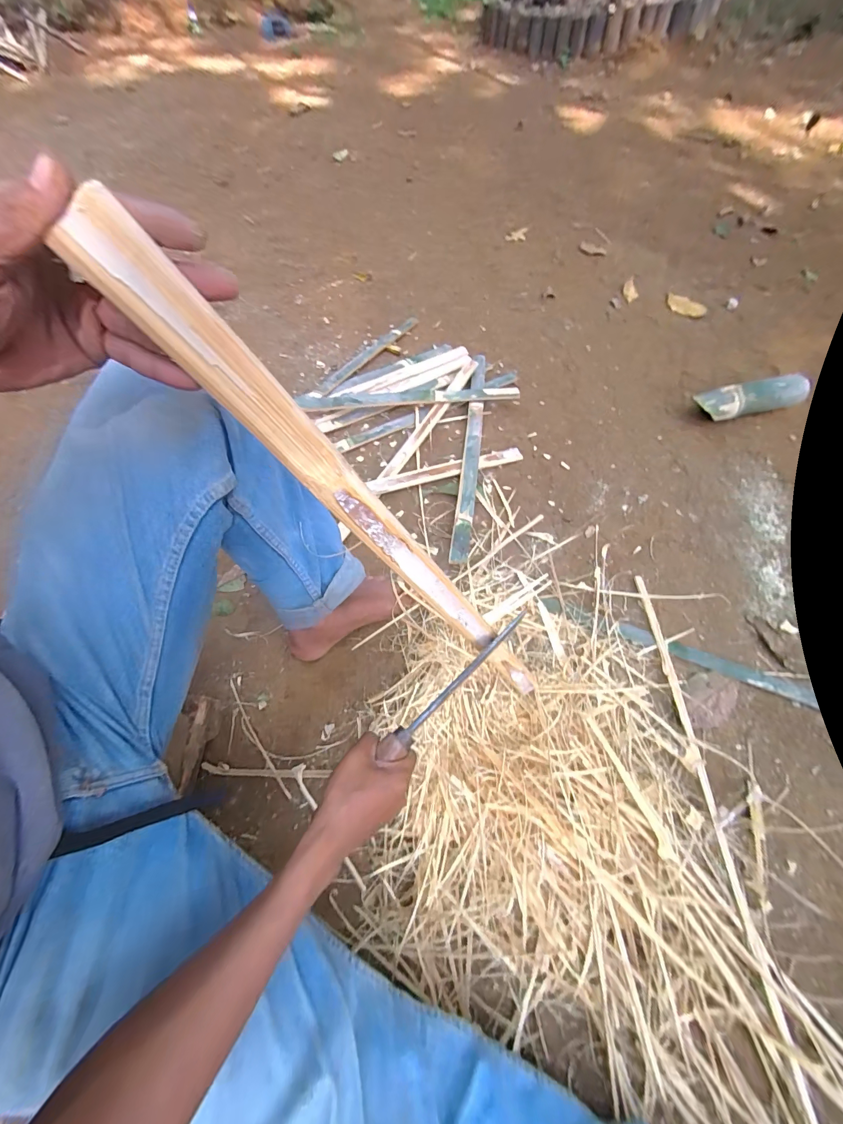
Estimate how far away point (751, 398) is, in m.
0.900
